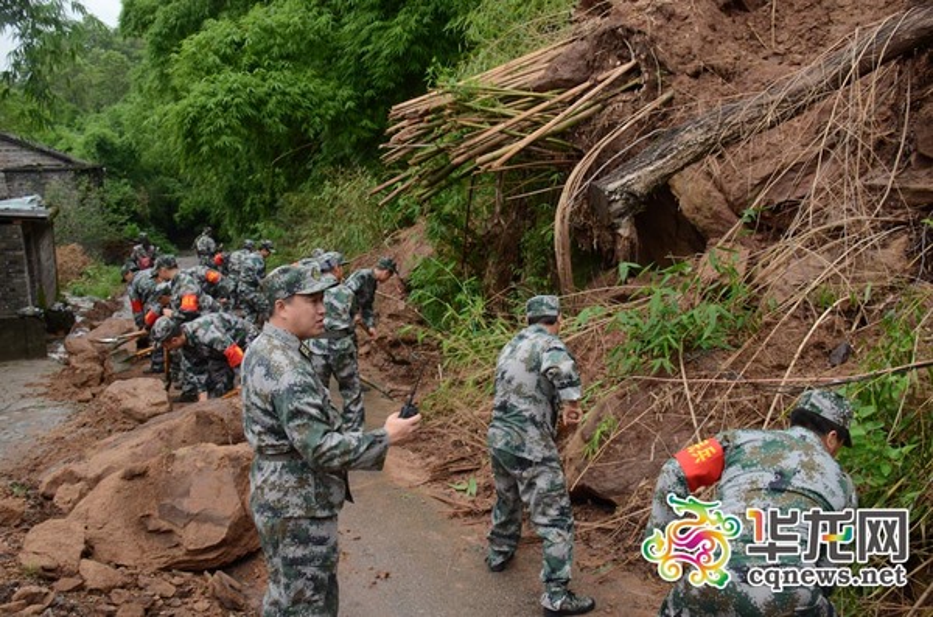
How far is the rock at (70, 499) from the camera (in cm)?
613.7
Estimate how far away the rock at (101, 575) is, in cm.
499.6
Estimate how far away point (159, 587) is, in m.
5.03
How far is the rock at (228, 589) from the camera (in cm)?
504.7
